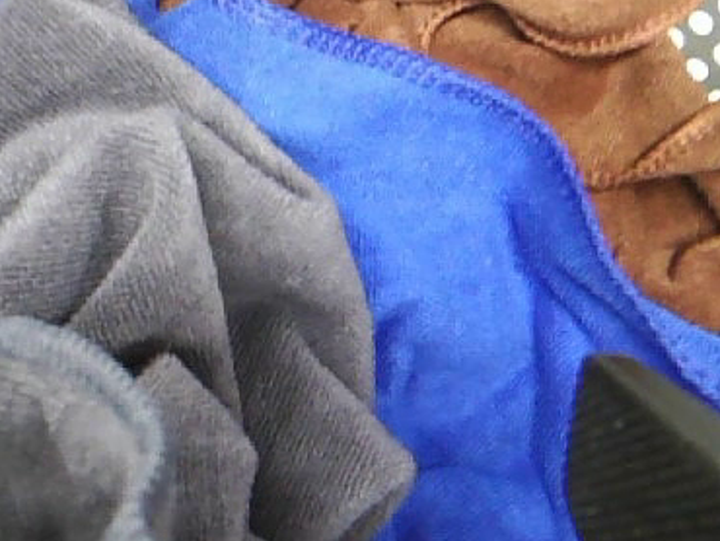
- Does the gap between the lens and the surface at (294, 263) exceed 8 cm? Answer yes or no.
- Yes.
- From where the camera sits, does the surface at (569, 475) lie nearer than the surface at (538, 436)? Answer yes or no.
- Yes.
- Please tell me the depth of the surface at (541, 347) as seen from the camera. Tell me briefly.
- In this image, the depth of the surface at (541, 347) is roughly 24.8 cm.
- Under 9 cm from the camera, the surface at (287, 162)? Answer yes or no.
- No.
